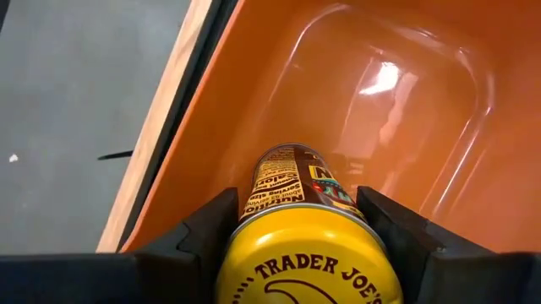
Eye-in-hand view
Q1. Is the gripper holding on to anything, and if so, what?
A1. Yes, it's holding a container with a yellow top that says Trader Joe's.

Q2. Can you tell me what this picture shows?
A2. A dark gripper has a yellow-topped Trader Joe's container between its jaws, over a shiny orange bin with a grey surface off to the left.

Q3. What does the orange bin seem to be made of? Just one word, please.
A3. Plastic

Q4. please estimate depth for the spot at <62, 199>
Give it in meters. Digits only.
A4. 1.025

